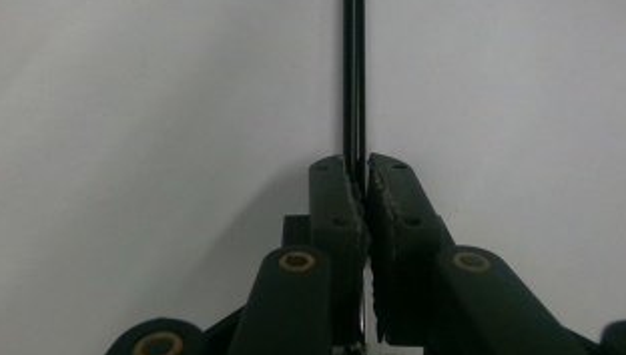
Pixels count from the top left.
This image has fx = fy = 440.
If you measured straight from the spot at pixel (620,27) to the rod seen at (354,45) with a ruler, what would you get in cm?
7.6 centimeters
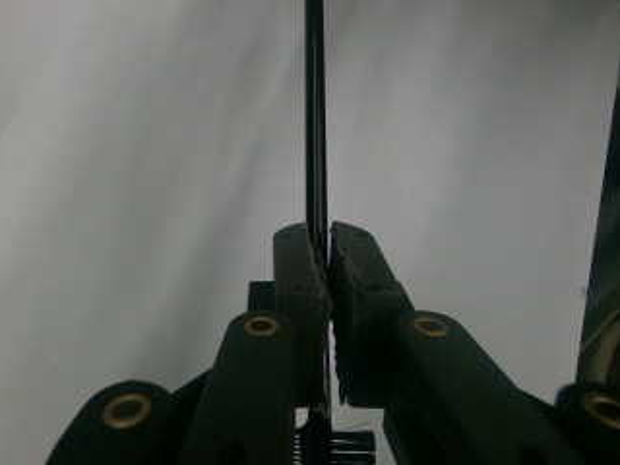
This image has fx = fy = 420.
If you measured straight from the rod seen at (316,117) to the spot at pixel (458,258) with a ruler, what would you get in cm?
11.7 centimeters
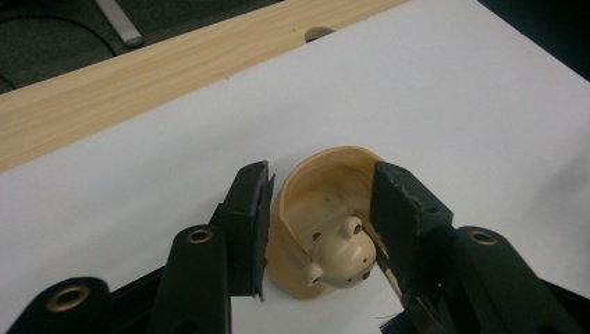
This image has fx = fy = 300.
If you measured straight from the cup seen at (313,202) to the spot at pixel (308,291) with a ruler, what would you get in cm?
6.2 centimeters
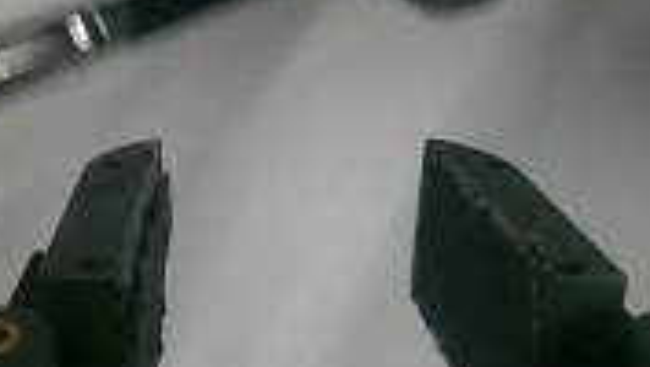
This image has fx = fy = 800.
If you measured straight from the spot at pixel (181,229) to the spot at pixel (130,141) with a ruler, what would you get in cm?
2.8 centimeters
